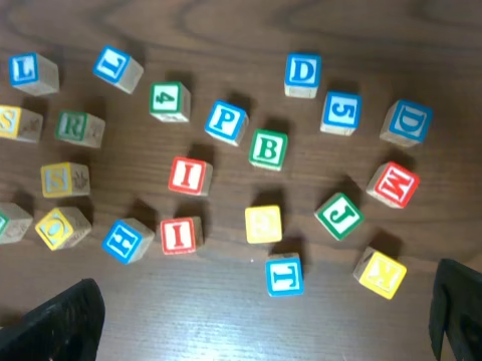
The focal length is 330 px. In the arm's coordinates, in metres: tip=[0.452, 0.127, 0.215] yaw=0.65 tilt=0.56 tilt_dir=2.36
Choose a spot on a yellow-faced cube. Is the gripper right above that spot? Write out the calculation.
Yellow-faced cube: at (5, 121)
Going straight down, the gripper lands at: (278, 244)
Offset right in the picture ≈ -0.267 m
Offset up in the picture ≈ 0.115 m
Picture right, in the arm's axes = (cos(yaw), sin(yaw)) = (cos(0.65), sin(0.65)) = (0.796, 0.605)
Picture up, in the arm's axes = (-sin(yaw), cos(yaw)) = (-0.605, 0.796)
Move = offset right × picture right + offset up × picture up = -0.267 × (0.796, 0.605) + 0.115 × (-0.605, 0.796) = (-0.282, -0.070) m
Goal = tip + move = (0.452, 0.127) + (-0.282, -0.070) = (0.170, 0.057) m
Distance to move = √((-0.282)² + (-0.070)²) = 0.291 m
Lined up (within 0.02 m)? 0.291 ≥ 0.02, so no
